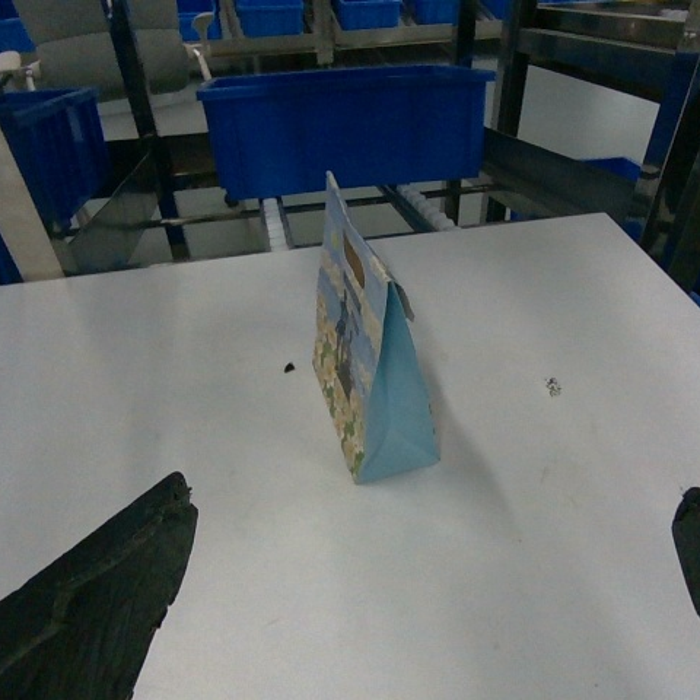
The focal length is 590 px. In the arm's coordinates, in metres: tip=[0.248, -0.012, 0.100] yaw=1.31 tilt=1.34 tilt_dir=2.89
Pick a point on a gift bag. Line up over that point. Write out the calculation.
Gift bag: pixel (365, 363)
Going straight down, the gripper lands: below the picture
Gap right in the picture ~ -0.028 m
Gap up in the picture ~ 0.183 m
Picture right, in the arm's axes = (cos(yaw), sin(yaw)) = (cos(1.31), sin(1.31)) = (0.258, 0.966)
Picture up, in the arm's axes = (-sin(yaw), cos(yaw)) = (-0.966, 0.258)
Move = gap right * picture right + gap up * picture up = -0.028 * (0.258, 0.966) + 0.183 * (-0.966, 0.258) = (-0.184, 0.020) m
Target = tip + move = (0.248, -0.012) + (-0.184, 0.020) = (0.064, 0.008) m
Length of the move = sqrt((-0.184)**2 + 0.020**2) = 0.185 m
Lined up before moving (within 0.02 m)? 0.185 >= 0.02, so no
